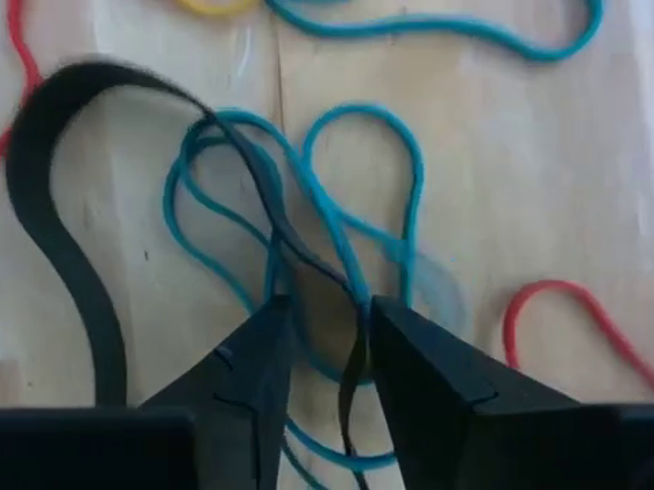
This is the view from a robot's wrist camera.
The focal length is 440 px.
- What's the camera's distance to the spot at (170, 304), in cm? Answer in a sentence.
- The depth is 10.8 centimetres.
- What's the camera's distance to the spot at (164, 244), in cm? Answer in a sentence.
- The depth is 10.8 centimetres.
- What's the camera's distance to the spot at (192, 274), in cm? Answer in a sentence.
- The depth is 10.8 centimetres.
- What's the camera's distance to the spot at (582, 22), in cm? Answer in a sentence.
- The depth is 11.3 centimetres.
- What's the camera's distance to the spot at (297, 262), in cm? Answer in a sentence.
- The depth is 10.9 centimetres.
